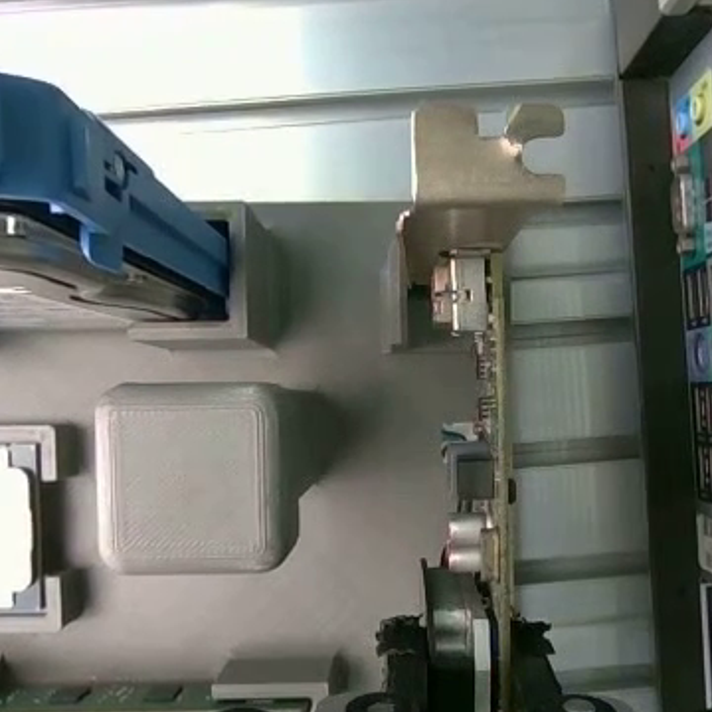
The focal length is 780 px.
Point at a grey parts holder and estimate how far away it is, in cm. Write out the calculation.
Position in the image: (204, 465)
Endpoints: (210, 384), (210, 572)
Span in the image = 572 - 384 = 188 px
Actual span ≈ 2.8 cm
Distance from the camera = focal length · actual span / span in the image = 780 · 2.8 / 188 = 11.6 cm
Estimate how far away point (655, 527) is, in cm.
24.9
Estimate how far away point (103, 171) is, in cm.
12.3
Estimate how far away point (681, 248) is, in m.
0.235
